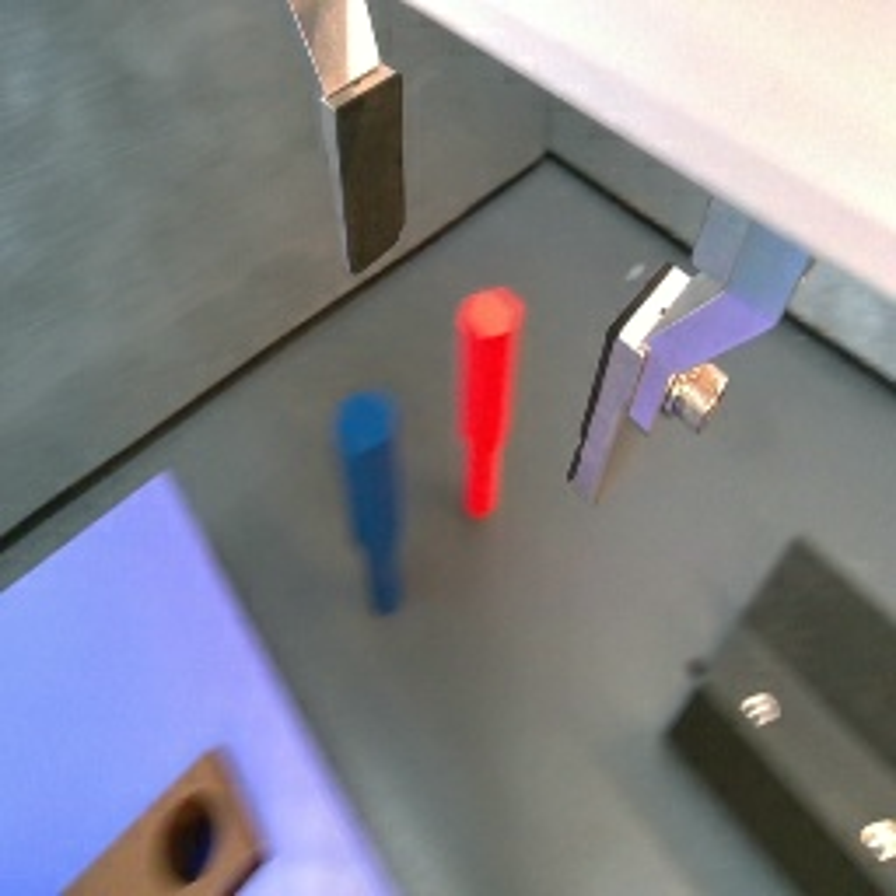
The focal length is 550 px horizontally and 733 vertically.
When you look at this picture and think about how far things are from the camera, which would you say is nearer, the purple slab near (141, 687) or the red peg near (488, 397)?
purple slab
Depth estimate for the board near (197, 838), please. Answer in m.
0.184
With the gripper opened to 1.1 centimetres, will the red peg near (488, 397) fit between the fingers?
No
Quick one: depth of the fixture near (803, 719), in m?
0.235
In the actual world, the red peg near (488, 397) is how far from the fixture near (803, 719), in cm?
17.2
